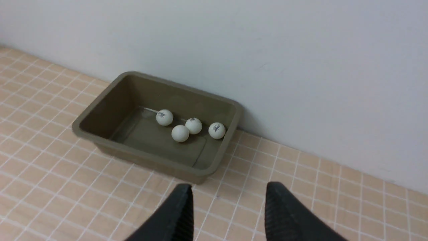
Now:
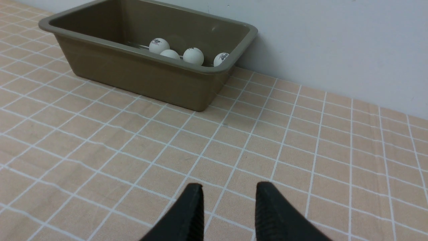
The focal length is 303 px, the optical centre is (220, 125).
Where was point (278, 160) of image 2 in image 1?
[256, 231]
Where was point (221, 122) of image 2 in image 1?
[215, 194]
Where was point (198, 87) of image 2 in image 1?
[196, 176]
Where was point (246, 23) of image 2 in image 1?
[233, 101]
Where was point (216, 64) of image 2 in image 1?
[211, 132]
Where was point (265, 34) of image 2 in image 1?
[251, 107]
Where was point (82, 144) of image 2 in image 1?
[118, 225]
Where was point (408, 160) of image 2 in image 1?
[351, 223]
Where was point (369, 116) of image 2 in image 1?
[331, 178]
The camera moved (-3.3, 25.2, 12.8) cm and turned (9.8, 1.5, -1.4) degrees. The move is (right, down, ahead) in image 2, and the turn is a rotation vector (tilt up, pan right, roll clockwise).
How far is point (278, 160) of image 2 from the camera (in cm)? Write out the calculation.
Match in image 1: (256, 231)
Lens distortion: small
With the camera's turn undone = (256, 231) rotated by (-9.8, -1.5, 1.4) degrees = (247, 294)
Disparity in y = 294 - 160 = 134 px
Pixels from centre = 294 - 125 = 169 px
Depth = (focal length · move down - pixels from centre · move ahead) / disparity = (303 · 25.2 - 169 · 12.8) / 134 = (7635.6 - 2163.2) / 134 = 5472.4 / 134 = 40.8 cm
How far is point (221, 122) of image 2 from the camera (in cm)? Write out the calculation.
Match in image 1: (215, 194)
Lens distortion: small
With the camera's turn undone = (215, 194) rotated by (-9.8, -1.5, 1.4) degrees = (204, 251)
Disparity in y = 251 - 122 = 129 px
Pixels from centre = 251 - 125 = 126 px
Depth = (focal length · move down - pixels from centre · move ahead) / disparity = (303 · 25.2 - 126 · 12.8) / 129 = (7635.6 - 1612.8) / 129 = 6022.8 / 129 = 46.7 cm
